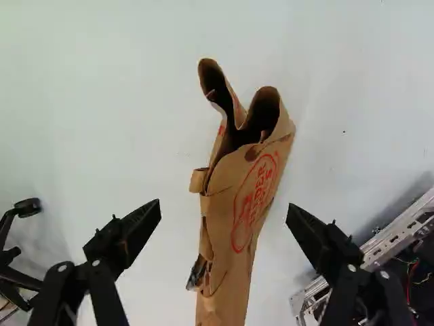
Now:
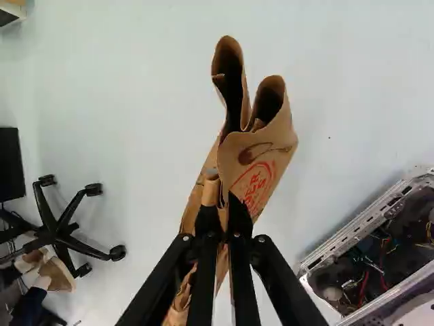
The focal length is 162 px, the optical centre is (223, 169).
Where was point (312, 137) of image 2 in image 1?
[322, 131]
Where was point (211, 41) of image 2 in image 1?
out of view
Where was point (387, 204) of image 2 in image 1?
[417, 220]
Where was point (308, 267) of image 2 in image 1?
[314, 297]
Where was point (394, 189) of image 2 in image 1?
[426, 201]
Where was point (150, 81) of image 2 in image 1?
[85, 51]
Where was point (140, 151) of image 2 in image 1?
[83, 155]
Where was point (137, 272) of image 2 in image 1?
hidden
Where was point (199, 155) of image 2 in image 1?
[166, 158]
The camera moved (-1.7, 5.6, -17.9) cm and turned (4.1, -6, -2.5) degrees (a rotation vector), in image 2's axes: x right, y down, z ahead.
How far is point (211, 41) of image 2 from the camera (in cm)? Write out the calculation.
Match in image 1: out of view, so can't triangulate
Depth ≈ 59.0 cm
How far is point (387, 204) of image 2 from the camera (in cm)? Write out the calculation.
Match in image 1: (417, 220)
Lens distortion: too large to triangulate
Depth ≈ 47.5 cm
